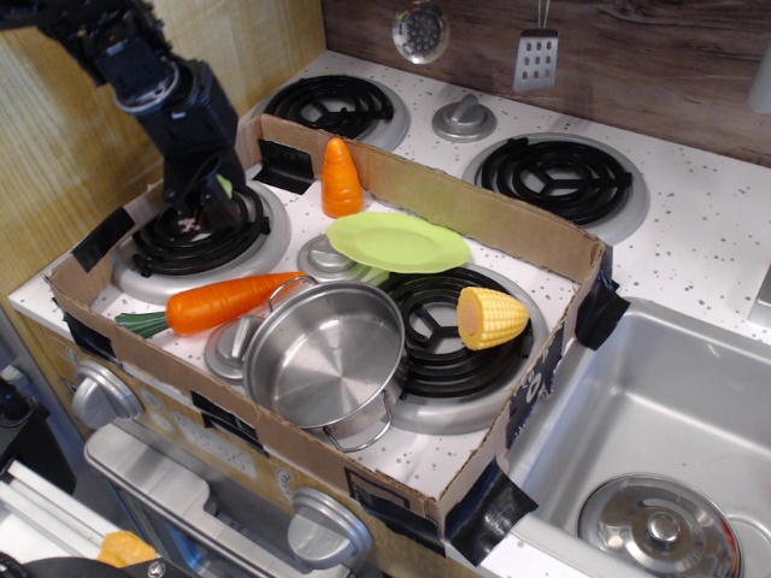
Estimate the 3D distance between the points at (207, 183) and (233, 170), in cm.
5.8
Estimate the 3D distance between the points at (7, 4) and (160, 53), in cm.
10.5
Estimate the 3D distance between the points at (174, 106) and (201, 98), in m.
0.018
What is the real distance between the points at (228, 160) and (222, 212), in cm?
3.9
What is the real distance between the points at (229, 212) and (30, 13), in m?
0.174
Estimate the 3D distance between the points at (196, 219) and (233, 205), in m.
0.041
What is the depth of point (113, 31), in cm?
39.2
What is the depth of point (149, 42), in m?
0.403
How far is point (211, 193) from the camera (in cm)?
45.5
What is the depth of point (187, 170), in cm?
43.8
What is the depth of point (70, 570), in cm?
26.9
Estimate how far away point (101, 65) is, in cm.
39.0
